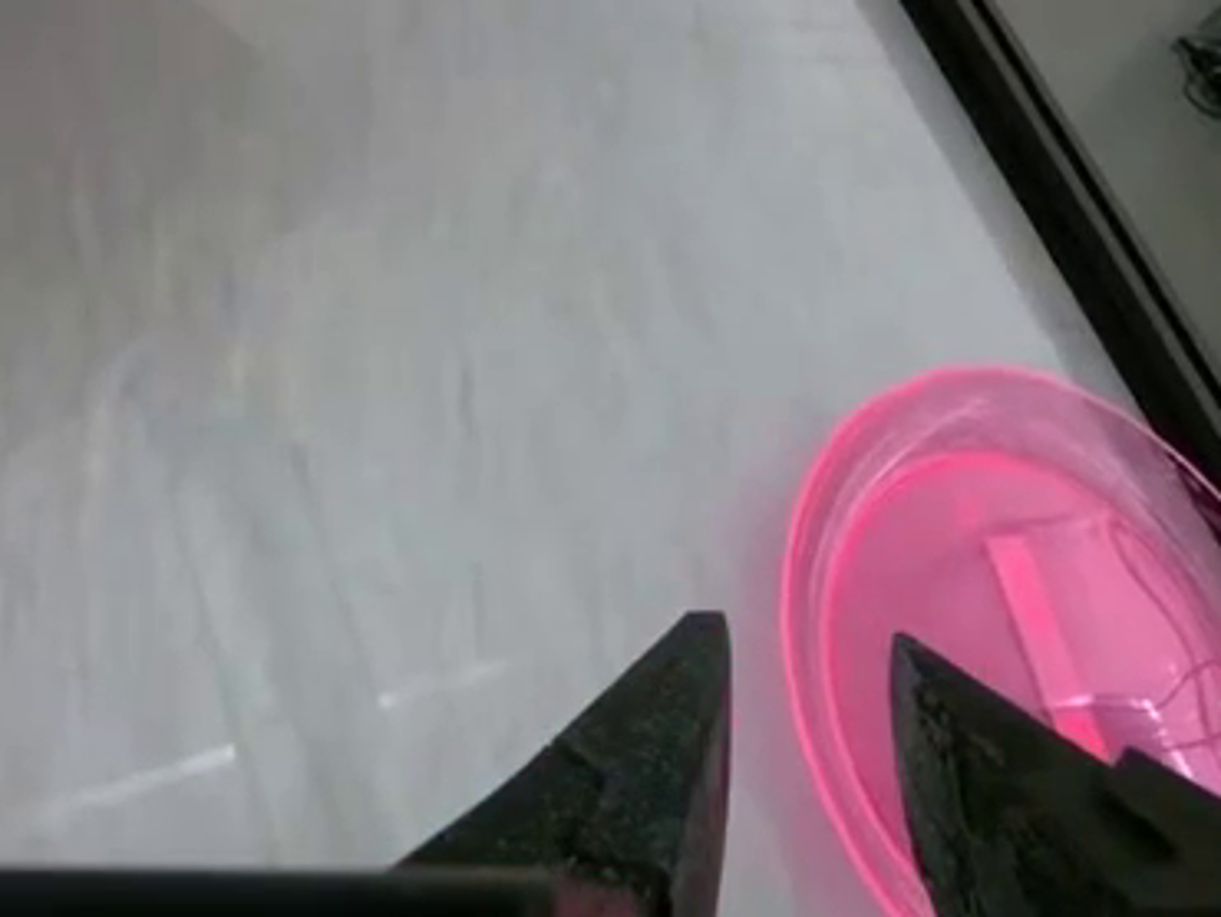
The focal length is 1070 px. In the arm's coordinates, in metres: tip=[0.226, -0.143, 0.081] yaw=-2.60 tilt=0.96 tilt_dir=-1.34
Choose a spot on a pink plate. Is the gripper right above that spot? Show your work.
Pink plate: at (1064, 644)
Where the gripper would land: (538, 825)
Offset right in the picture: about 0.122 m
Offset up in the picture: about 0.051 m
Picture right, in the arm's axes = (cos(yaw), sin(yaw)) = (cos(-2.60), sin(-2.60)) = (-0.857, -0.516)
Picture up, in the arm's axes = (-sin(yaw), cos(yaw)) = (0.516, -0.857)
Move = offset right * picture right + offset up * picture up = 0.122 * (-0.857, -0.516) + 0.051 * (0.516, -0.857) = (-0.078, -0.107) m
New position = tip + move = (0.226, -0.143) + (-0.078, -0.107) = (0.148, -0.250) m
Distance to move = sqrt((-0.078)^2 + (-0.107)^2) = 0.132 m
Lined up (within 0.02 m)? 0.132 >= 0.02, so no
